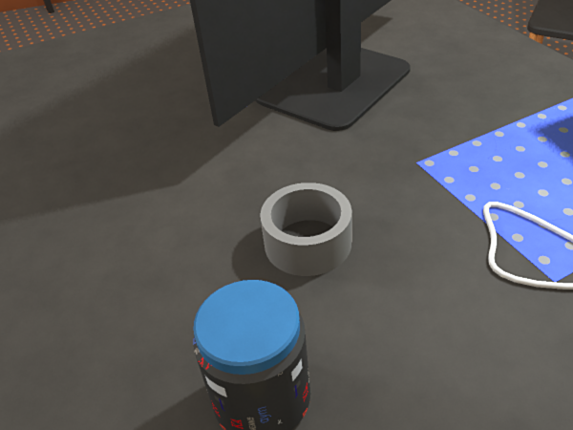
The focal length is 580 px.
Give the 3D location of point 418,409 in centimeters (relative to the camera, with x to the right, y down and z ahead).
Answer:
(11.6, 17.0, 50.0)

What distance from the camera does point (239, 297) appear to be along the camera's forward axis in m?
0.457

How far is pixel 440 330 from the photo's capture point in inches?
21.95

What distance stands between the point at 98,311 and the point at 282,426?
242 millimetres

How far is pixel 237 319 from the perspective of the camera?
441 mm

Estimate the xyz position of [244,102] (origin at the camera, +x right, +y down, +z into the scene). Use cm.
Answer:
(-5.3, -14.0, 73.3)

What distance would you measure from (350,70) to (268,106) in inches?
5.27

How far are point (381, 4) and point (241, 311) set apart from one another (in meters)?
0.660

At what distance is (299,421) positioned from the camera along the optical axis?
0.494m

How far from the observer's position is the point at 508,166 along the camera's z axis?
729 mm

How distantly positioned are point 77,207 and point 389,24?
0.640m

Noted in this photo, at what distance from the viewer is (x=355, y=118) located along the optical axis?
2.690 ft

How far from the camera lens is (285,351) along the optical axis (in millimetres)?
423

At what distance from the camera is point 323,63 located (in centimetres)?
93.7
